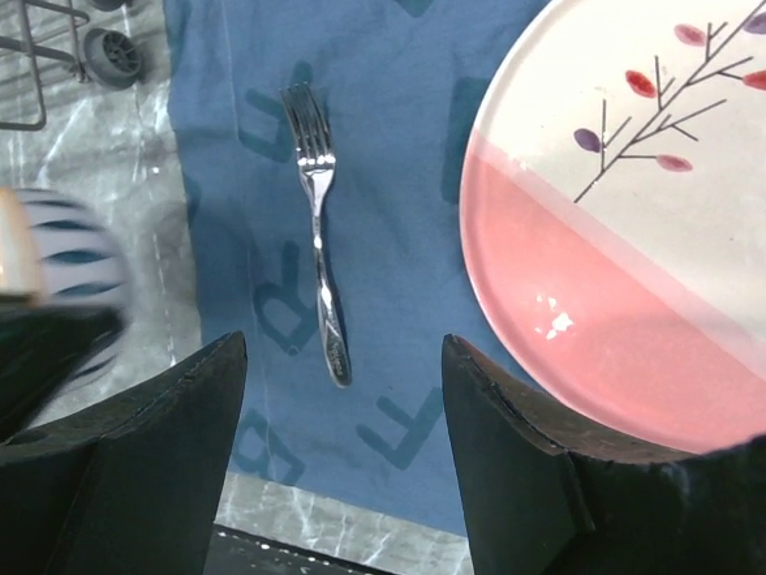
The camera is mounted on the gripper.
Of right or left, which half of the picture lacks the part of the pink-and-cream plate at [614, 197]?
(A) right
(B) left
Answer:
B
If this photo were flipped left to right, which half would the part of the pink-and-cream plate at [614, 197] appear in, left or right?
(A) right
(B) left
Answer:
B
